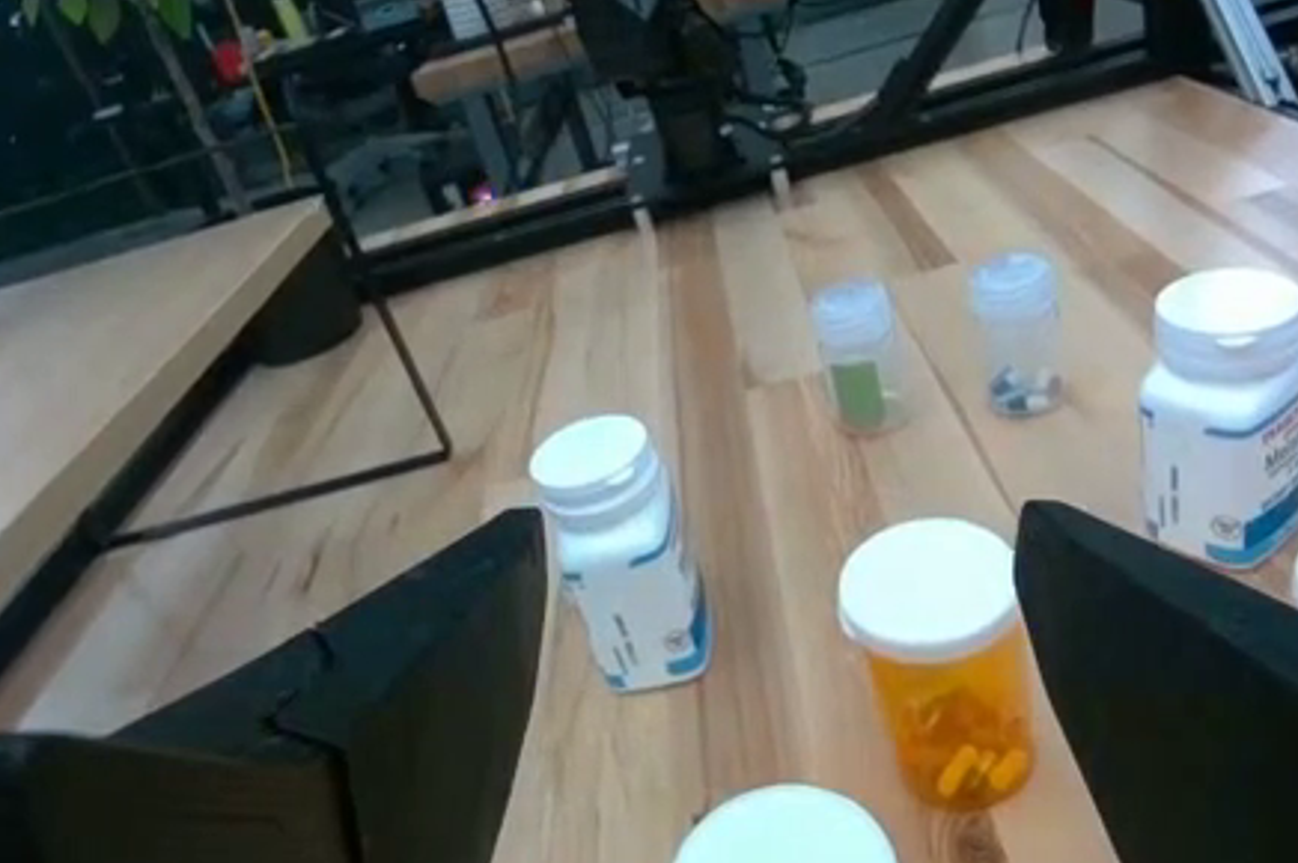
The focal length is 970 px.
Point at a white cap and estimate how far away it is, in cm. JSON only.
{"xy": [790, 849], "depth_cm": 18.2}
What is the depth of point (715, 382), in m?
0.492
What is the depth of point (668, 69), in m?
0.671
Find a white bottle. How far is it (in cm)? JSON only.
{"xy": [1233, 382], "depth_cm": 26.9}
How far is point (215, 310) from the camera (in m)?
0.325
